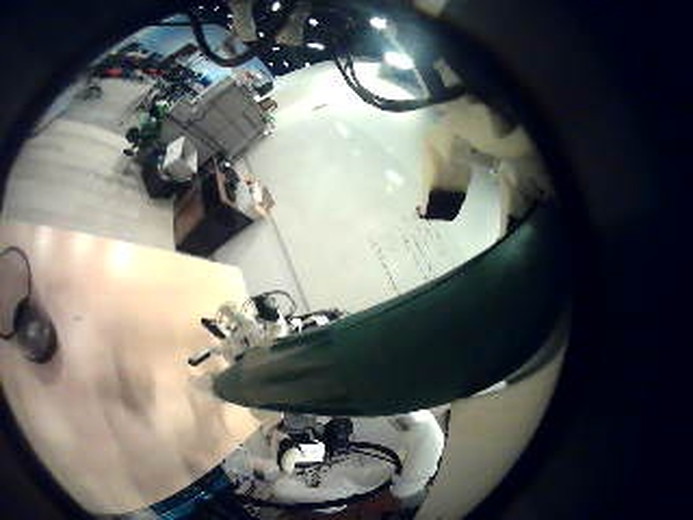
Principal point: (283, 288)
the point at (x=228, y=250) depth estimate (meters): 1.59
the point at (x=243, y=252) depth from viewpoint (meters): 1.50
camera range gap the point at (x=243, y=274) over the point at (x=154, y=284) (meters): 1.04
depth of the point at (x=263, y=206) (meters): 1.34
lens-to-point at (x=360, y=302) distance (meters): 1.03
est. distance the point at (x=228, y=250) to the point at (x=243, y=252) (meters): 0.21
